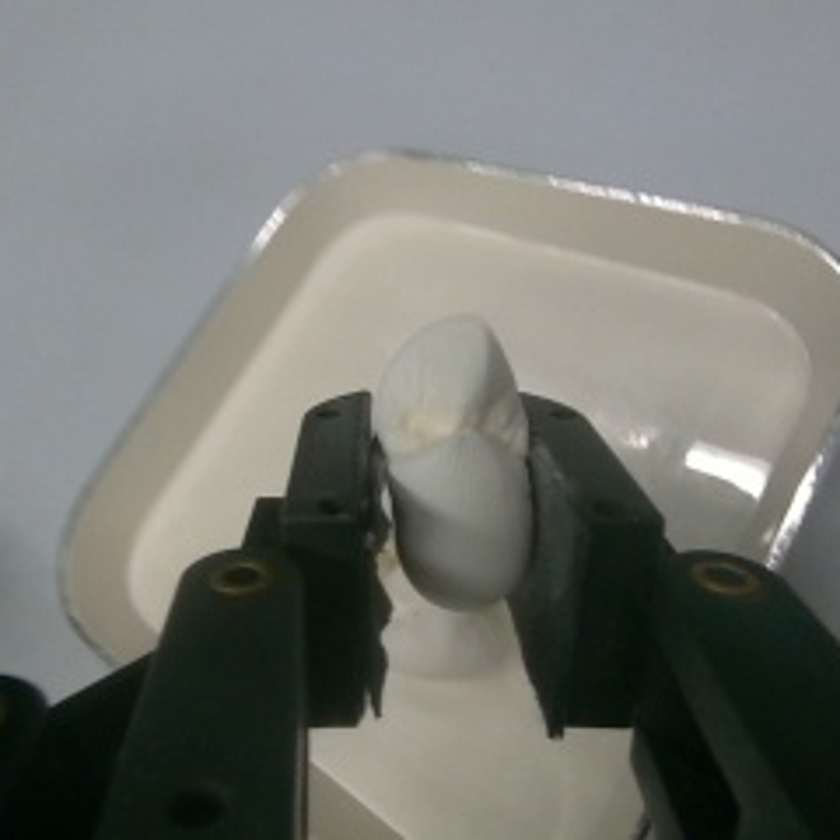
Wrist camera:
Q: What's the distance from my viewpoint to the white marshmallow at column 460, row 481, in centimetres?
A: The depth is 8.6 cm.
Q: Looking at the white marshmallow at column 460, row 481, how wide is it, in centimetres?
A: My estimate is 1.5 cm.
